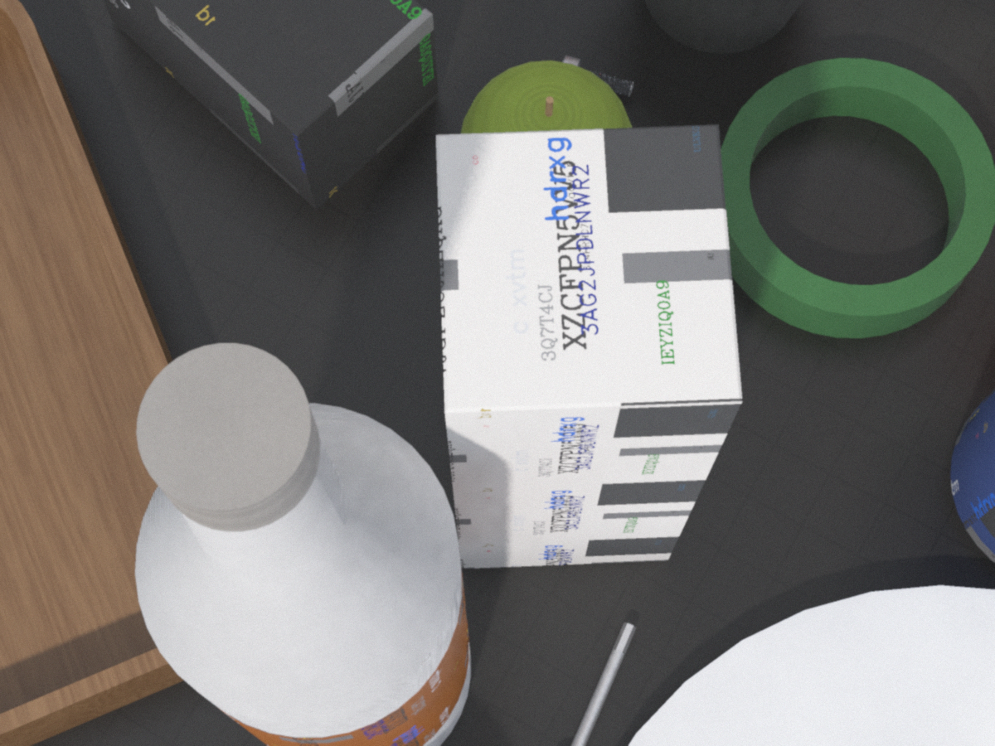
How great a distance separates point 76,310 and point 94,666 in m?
0.127

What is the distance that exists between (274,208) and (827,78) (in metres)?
0.205

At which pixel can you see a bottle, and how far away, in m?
[298,559], 0.345 m

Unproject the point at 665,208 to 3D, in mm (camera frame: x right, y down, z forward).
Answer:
(41, -40, 429)

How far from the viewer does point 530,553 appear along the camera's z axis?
577 mm

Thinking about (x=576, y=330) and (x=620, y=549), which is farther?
(x=620, y=549)

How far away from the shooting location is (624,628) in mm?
584

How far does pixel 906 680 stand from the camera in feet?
1.887

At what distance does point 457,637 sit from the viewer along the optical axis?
1.497 ft

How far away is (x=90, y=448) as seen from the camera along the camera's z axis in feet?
1.995

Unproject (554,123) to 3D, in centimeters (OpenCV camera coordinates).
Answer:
(1.9, -8.3, 58.6)

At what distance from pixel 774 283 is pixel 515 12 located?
5.90 inches

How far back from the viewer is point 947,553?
0.600 meters

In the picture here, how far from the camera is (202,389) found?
30.3 centimetres

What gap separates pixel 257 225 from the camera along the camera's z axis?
25.05 inches

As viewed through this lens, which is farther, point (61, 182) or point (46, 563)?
point (61, 182)

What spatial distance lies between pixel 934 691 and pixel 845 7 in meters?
0.259

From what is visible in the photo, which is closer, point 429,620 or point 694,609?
point 429,620
